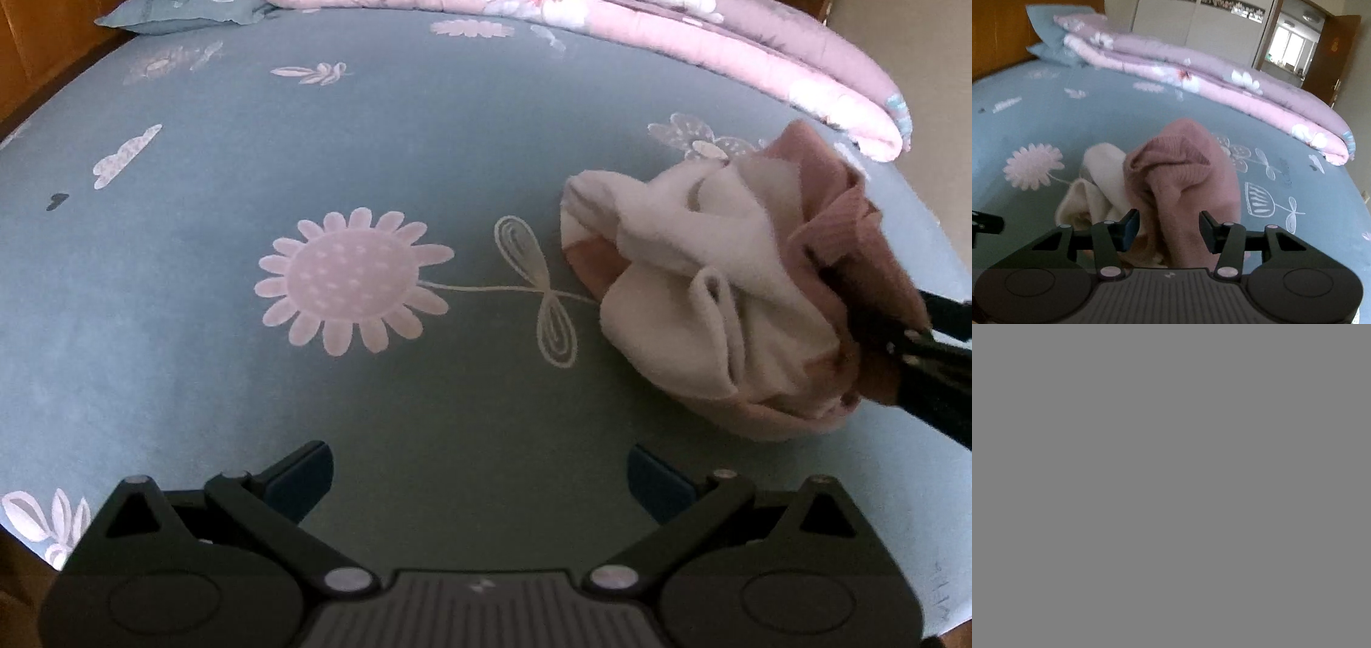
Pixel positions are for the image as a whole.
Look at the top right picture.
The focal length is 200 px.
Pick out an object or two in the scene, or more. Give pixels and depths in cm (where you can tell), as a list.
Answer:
- headboard (997,22)
- garment (1177,176): 16.7 cm

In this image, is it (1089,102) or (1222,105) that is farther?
(1222,105)

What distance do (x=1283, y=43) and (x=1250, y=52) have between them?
3502 millimetres

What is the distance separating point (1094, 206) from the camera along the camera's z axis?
0.199m

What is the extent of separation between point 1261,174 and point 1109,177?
41.3cm

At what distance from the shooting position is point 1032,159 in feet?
1.139

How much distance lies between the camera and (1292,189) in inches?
18.37

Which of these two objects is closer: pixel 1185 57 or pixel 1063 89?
pixel 1063 89

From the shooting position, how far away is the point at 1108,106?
59.3 cm

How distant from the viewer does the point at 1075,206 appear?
0.626ft

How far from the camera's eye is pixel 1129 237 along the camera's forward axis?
0.348 feet

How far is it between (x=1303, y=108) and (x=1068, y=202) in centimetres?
90.8

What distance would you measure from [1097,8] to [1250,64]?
1693mm

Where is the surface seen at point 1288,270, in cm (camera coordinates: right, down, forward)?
(3.9, 3.5, 5.0)

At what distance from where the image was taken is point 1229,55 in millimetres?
1957

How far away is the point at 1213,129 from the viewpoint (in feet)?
2.046

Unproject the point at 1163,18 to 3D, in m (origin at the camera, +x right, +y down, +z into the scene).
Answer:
(-0.090, -1.737, 1.940)

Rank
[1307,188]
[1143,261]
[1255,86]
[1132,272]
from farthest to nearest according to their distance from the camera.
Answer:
[1255,86]
[1307,188]
[1143,261]
[1132,272]
